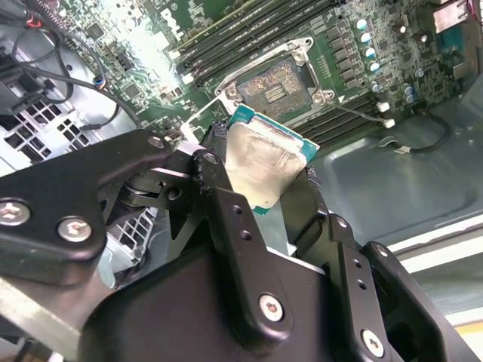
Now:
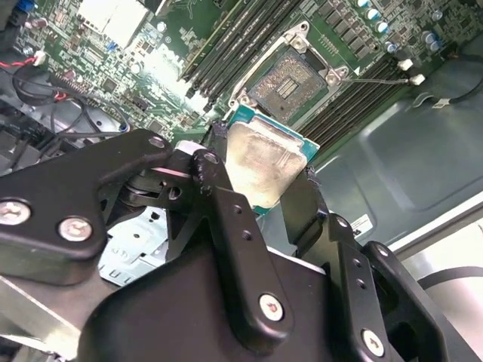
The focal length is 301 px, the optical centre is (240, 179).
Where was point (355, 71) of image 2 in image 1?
[339, 98]
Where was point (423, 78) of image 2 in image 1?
[393, 123]
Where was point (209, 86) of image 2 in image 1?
[201, 67]
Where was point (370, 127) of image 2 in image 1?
[336, 153]
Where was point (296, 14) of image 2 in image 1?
[305, 28]
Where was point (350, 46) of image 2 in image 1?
[342, 74]
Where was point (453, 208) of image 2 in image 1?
[397, 243]
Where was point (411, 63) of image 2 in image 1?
[388, 107]
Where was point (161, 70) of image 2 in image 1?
[157, 35]
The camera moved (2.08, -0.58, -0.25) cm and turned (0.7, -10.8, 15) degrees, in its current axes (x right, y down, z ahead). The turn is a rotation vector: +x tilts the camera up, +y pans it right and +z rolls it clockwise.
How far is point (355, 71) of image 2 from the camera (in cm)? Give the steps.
Same point in image 1: (339, 98)
Lens distortion: small
With the camera's turn undone = (339, 98) rotated by (-0.7, 10.8, -15) degrees = (379, 64)
Shift in x = 379 - 355 = 24 px
Pixels from centre = 379 - 240 = 139 px
Depth = (focal length * move right - pixels from centre * move ahead) / shift = (301 * 2.08 - 139 * (-0.25)) / 24 = (626.08 - (-34.75)) / 24 = 660.83 / 24 = 27.5 cm
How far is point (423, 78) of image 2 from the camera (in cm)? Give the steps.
Same point in image 1: (393, 123)
Lens distortion: small
With the camera's turn undone = (393, 123) rotated by (-0.7, 10.8, -15) degrees = (449, 70)
Shift in x = 449 - 423 = 26 px
Pixels from centre = 449 - 240 = 209 px
Depth = (focal length * move right - pixels from centre * move ahead) / shift = (301 * 2.08 - 209 * (-0.25)) / 26 = (626.08 - (-52.25)) / 26 = 678.33 / 26 = 26.1 cm
